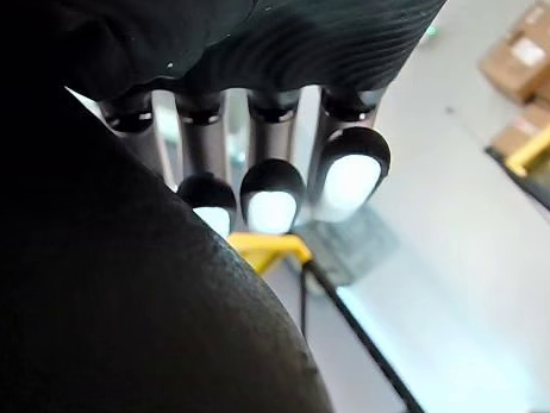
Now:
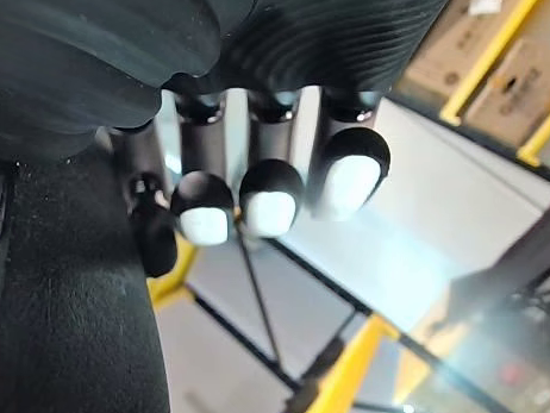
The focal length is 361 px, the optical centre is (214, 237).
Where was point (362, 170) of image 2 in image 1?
moved
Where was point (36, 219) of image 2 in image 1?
on the gripper
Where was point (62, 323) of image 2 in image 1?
on the gripper
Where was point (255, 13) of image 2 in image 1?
on the gripper
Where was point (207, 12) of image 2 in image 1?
on the gripper
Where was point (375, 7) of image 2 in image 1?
on the gripper
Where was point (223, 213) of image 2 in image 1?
moved
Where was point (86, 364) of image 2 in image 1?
on the gripper
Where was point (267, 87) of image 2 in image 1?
on the gripper
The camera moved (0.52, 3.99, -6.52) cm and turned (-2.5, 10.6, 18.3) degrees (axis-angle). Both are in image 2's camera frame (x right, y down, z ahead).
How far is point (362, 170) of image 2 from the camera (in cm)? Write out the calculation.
In image 1: it moved, so can't triangulate
Depth ≈ 10.6 cm
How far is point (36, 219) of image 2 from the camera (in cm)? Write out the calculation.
In image 1: it moves with the camera, so can't triangulate
Depth ≈ 7.4 cm
